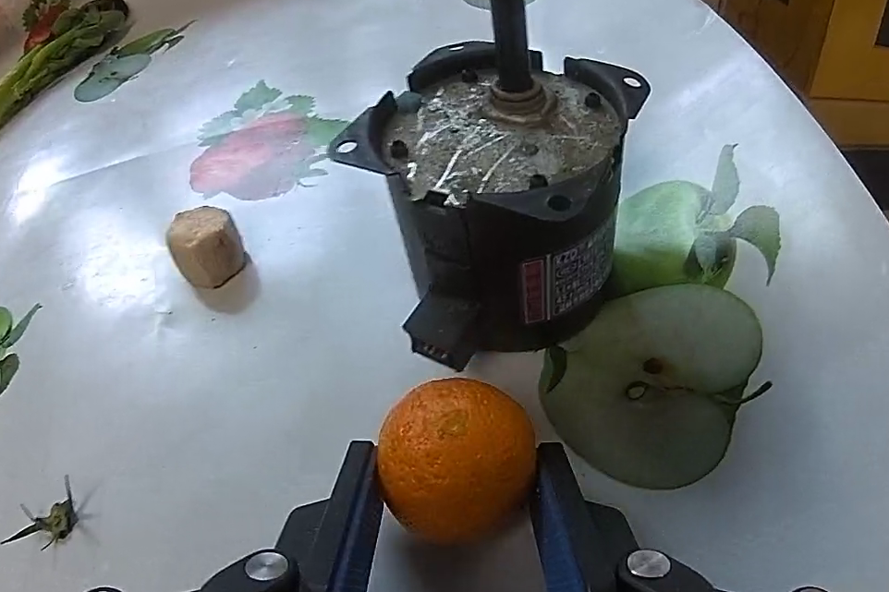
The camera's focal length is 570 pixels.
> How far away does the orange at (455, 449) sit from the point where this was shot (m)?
0.103 m.
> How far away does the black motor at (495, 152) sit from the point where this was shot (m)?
0.120 m.
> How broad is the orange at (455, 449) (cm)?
3.1 cm.
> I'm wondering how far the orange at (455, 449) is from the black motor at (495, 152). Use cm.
6.3 cm.
